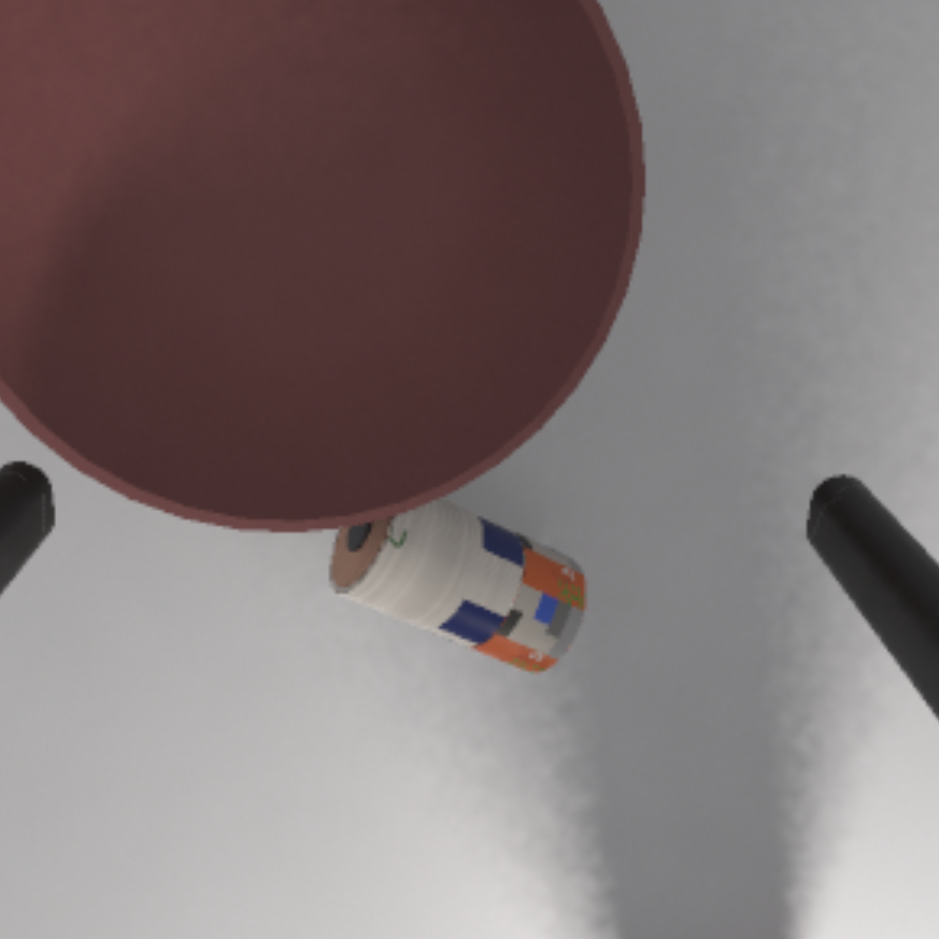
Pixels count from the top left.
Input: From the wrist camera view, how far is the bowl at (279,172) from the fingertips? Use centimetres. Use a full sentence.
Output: The gap between the jaw tips and the bowl at (279,172) is about 10.4 centimetres.
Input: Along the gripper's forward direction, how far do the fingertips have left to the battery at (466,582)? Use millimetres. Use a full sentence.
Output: To be level with the battery at (466,582), the gripper must still advance 75 millimetres.
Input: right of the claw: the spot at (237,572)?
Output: No.
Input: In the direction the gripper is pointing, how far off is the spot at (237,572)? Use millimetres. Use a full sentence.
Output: The gripper's remaining advance to be level with the spot at (237,572) is 95 millimetres.
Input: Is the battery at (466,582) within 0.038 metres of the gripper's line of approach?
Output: No.
